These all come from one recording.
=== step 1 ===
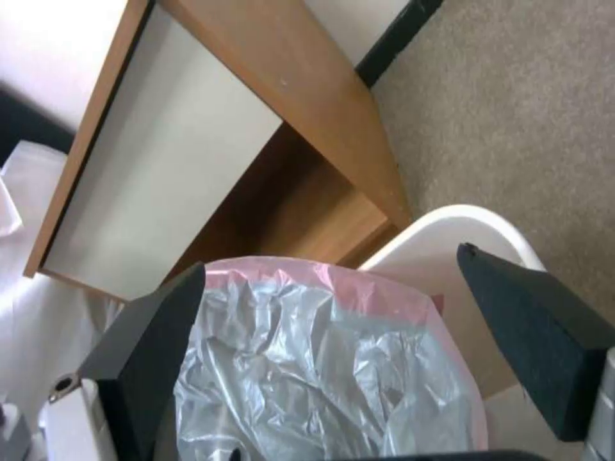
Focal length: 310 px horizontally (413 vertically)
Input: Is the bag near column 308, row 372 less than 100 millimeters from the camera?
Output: Nope.
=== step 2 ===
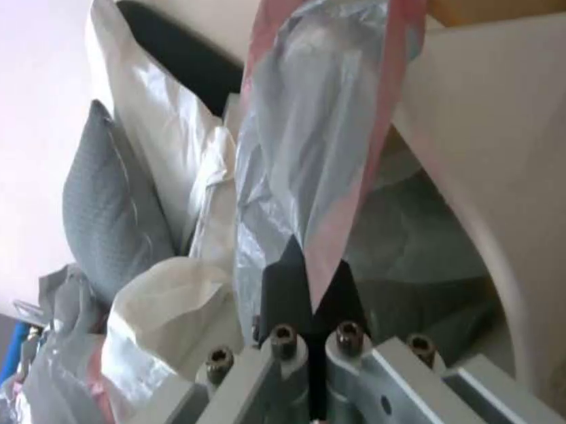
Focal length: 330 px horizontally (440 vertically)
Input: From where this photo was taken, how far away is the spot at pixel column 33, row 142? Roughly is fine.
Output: Approximately 1122 millimeters.
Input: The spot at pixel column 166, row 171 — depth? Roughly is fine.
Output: It's 737 millimeters away.
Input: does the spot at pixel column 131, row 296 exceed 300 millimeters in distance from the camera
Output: Yep.
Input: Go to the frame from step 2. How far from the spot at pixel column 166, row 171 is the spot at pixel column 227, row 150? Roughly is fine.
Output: Close to 156 millimeters.
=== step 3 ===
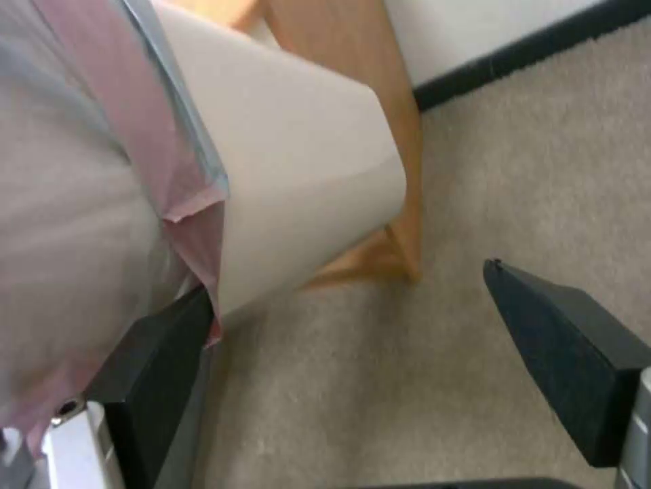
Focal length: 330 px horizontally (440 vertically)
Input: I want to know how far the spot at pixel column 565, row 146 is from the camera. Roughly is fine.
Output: Maybe 566 millimeters.
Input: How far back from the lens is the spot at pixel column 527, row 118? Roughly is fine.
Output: It's roughly 623 millimeters from the lens.
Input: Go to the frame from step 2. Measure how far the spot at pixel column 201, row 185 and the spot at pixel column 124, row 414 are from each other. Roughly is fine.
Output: The distance is about 360 millimeters.
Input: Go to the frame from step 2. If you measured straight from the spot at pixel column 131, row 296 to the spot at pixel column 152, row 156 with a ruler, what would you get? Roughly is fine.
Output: Close to 366 millimeters.
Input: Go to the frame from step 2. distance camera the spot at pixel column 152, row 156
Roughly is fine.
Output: About 734 millimeters.
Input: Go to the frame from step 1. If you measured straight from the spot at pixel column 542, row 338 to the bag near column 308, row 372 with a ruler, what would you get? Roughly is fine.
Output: Looks like 161 millimeters.
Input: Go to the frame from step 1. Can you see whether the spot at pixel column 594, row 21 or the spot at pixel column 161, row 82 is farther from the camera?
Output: The farther one is the spot at pixel column 594, row 21.
